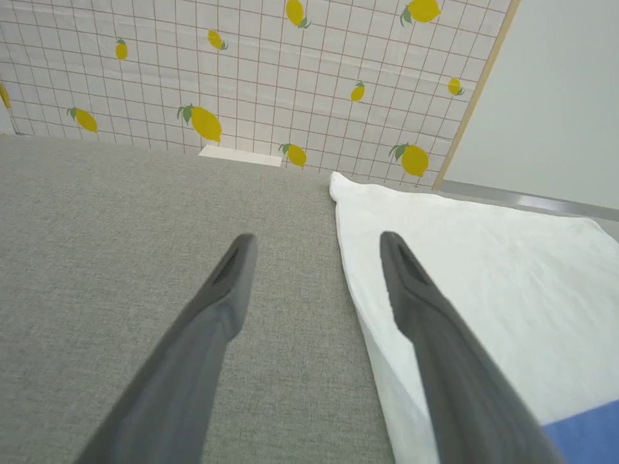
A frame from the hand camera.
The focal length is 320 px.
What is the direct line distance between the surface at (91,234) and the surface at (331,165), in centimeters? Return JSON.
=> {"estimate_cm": 74.2}
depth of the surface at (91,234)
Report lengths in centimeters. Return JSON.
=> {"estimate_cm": 24.0}
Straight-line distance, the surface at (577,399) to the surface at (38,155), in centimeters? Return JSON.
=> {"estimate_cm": 52.2}
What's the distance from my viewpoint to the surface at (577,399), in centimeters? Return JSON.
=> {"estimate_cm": 19.0}
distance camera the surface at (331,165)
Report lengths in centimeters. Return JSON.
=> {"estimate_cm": 91.5}
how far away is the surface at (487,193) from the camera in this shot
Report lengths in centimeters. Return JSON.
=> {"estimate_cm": 112.8}
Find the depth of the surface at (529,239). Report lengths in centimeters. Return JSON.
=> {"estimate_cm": 33.2}
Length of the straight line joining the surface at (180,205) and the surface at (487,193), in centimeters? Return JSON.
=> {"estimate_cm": 114.4}
